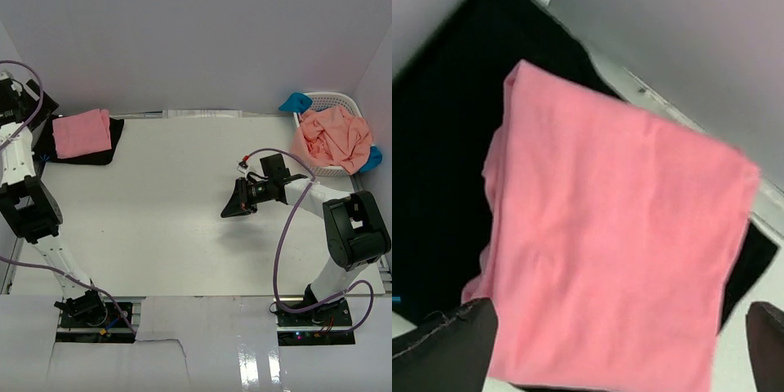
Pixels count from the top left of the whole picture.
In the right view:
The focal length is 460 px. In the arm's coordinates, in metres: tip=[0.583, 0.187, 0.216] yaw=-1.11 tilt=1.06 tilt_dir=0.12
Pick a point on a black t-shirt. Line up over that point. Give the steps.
Black t-shirt: pixel (398, 196)
Spot straight below the gripper: (511, 304)
Error right in the image: about -0.058 m
Error up in the image: about 0.063 m
Image right, in the arm's axes = (cos(yaw), sin(yaw)) = (cos(-1.11), sin(-1.11)) = (0.445, -0.896)
Image up, in the arm's axes = (-sin(yaw), cos(yaw)) = (0.896, 0.445)
Move = error right * image right + error up * image up = -0.058 * (0.445, -0.896) + 0.063 * (0.896, 0.445) = (0.031, 0.080) m
Goal = tip + move = (0.583, 0.187) + (0.031, 0.080) = (0.614, 0.267) m
Length of the move = sqrt(0.031^2 + 0.080^2) = 0.086 m
Lined up to begin with (within 0.02 m)? 0.086 >= 0.02, so no
